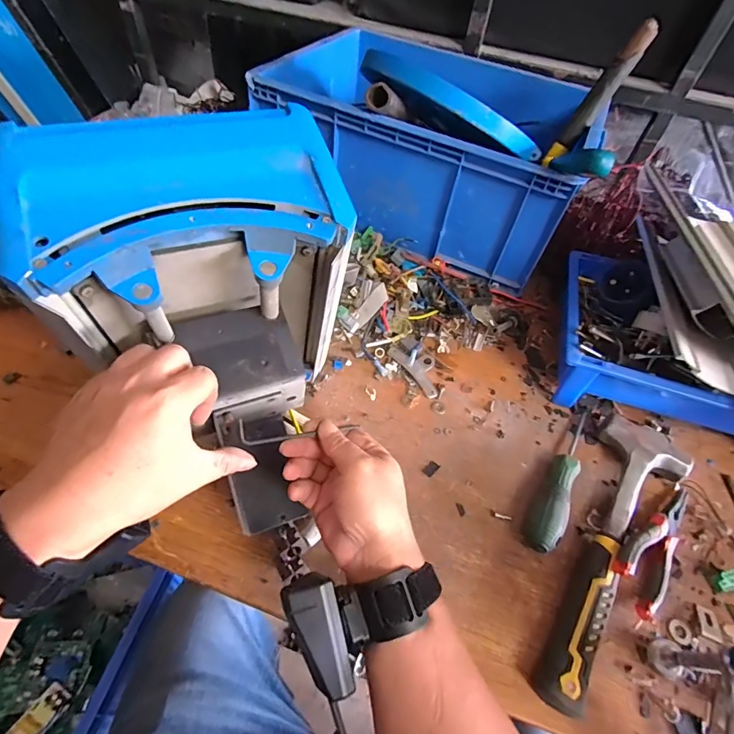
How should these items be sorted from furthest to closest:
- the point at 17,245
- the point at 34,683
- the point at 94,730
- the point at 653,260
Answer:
1. the point at 34,683
2. the point at 94,730
3. the point at 653,260
4. the point at 17,245

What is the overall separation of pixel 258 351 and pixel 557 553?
0.347 metres

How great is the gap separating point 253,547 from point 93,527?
0.183 meters

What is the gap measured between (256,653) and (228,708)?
0.236 feet

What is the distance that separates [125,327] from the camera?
332 mm

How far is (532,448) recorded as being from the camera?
49.3cm

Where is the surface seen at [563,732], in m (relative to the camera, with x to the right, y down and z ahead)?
(0.158, 0.293, 0.341)

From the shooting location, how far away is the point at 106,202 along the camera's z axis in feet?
0.932

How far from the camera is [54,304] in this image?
0.875ft

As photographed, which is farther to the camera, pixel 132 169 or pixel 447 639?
pixel 132 169

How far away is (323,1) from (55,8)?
2.178ft

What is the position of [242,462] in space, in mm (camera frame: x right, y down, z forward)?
(-89, 68, 304)

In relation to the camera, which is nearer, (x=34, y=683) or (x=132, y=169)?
(x=132, y=169)

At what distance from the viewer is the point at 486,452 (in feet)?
1.591

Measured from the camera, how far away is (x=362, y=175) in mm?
625

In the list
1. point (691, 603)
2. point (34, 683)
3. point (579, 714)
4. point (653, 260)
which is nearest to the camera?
point (579, 714)

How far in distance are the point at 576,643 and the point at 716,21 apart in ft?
2.886

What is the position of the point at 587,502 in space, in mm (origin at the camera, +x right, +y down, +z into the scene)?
(237, 146, 457)

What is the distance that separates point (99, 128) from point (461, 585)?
0.469 metres

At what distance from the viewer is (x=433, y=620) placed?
0.268m

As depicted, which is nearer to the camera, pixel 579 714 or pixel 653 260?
pixel 579 714

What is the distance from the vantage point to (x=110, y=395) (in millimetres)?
252

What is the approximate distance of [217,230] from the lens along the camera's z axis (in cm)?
28.8
